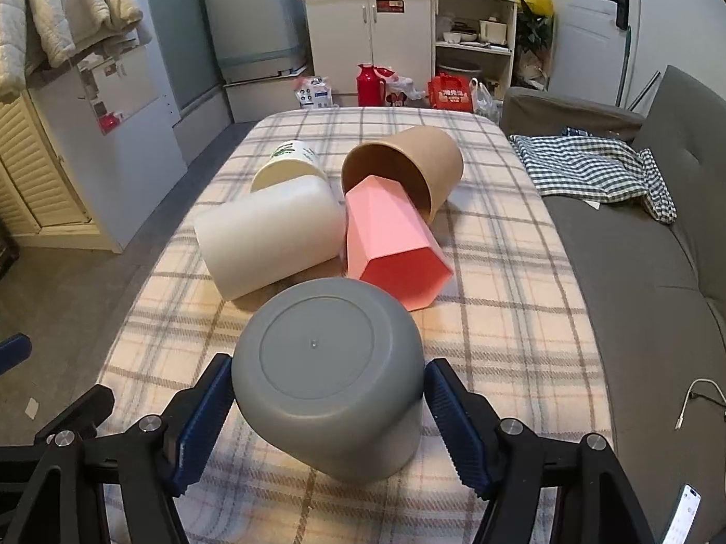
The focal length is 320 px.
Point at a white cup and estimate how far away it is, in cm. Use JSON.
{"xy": [270, 244], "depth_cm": 21.5}
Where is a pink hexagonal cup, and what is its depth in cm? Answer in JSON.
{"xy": [394, 244], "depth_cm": 18.7}
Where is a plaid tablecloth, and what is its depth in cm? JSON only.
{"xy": [504, 302], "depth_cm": 22.0}
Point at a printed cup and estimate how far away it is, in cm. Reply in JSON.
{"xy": [290, 161], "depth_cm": 25.0}
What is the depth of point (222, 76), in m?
1.640
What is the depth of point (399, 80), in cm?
142.8
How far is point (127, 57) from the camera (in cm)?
89.8
